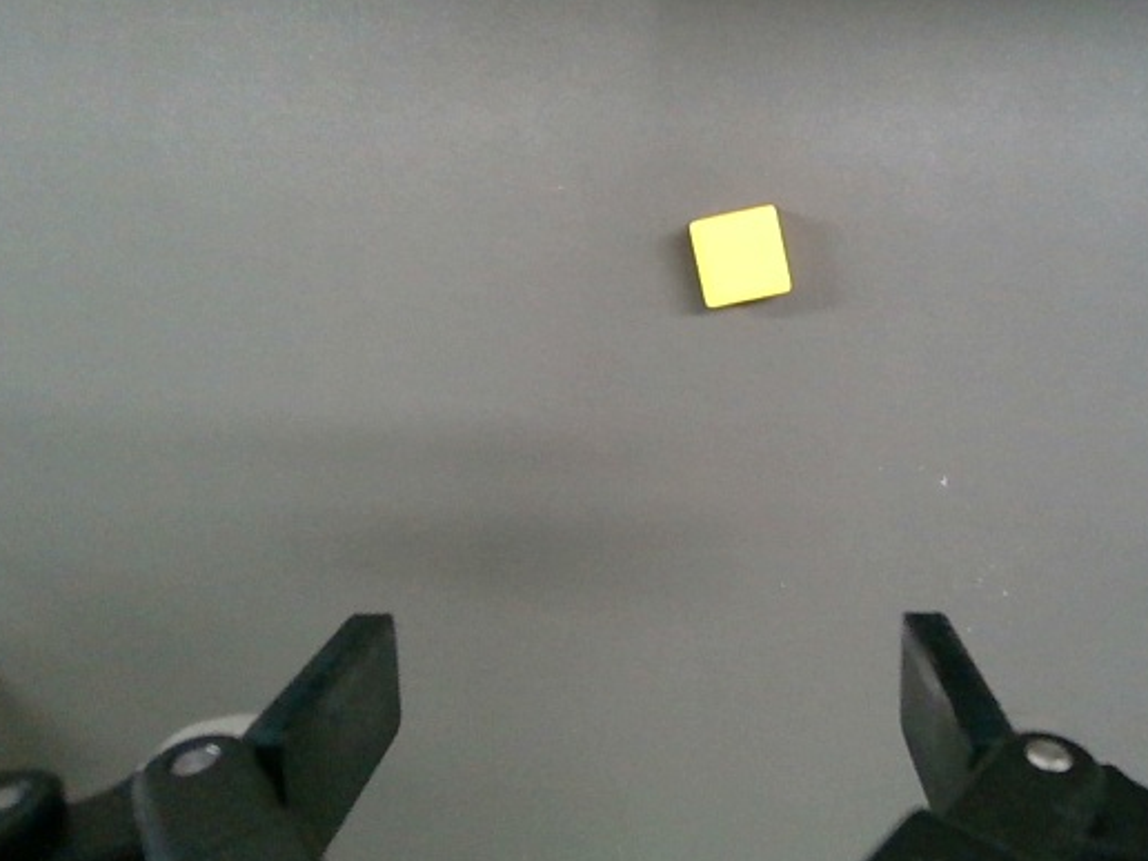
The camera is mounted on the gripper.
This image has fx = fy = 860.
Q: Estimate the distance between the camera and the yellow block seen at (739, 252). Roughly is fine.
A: Approx. 19 inches
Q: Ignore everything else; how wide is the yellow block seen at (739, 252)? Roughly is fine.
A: Approx. 2 inches
